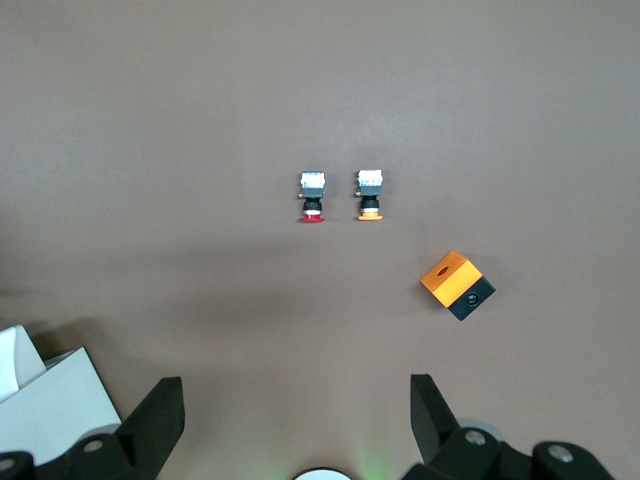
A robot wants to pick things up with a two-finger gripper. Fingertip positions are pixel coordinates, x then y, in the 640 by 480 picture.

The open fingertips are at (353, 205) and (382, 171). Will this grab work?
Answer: Yes

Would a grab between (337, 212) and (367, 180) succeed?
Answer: No

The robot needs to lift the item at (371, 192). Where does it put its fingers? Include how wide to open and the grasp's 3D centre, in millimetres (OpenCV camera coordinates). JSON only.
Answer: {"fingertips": [[352, 194], [385, 194]], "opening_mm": 53, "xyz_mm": [74, -74, 614]}

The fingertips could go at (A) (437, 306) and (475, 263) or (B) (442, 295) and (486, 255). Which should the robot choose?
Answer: A

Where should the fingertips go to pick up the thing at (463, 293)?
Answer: [[436, 305], [479, 266]]

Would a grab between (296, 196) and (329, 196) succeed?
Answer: Yes

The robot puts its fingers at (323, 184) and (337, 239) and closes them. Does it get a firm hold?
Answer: No

